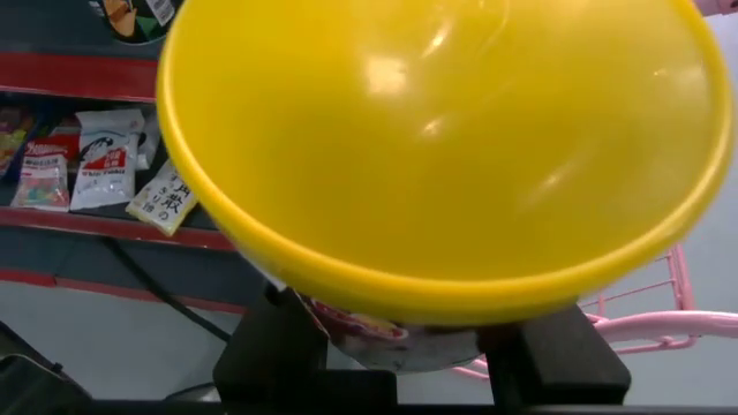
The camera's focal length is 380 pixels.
What's the distance to pixel [118, 344] from the camera position? (Unit: cm) Leave out the unit.

114.4

How far is pixel [98, 272] from where the picture was taken? (Unit: cm) Leave out the unit.

116.5

how far is pixel [23, 284] from pixel [52, 348] in real life
(Unit: cm) Leave out the unit.

26.3

Checking: how far is pixel [85, 344] from my camera right now? (Unit: cm) Leave out the unit.

115.2

Distance of pixel [23, 284] from camera < 70cm?

No.

Estimate the distance between the camera and pixel [65, 239]. (Unit: cm) Leave out the unit.

122.0

Depth of pixel [218, 332] from the viewer? (Unit: cm) Leave out the unit.

113.2

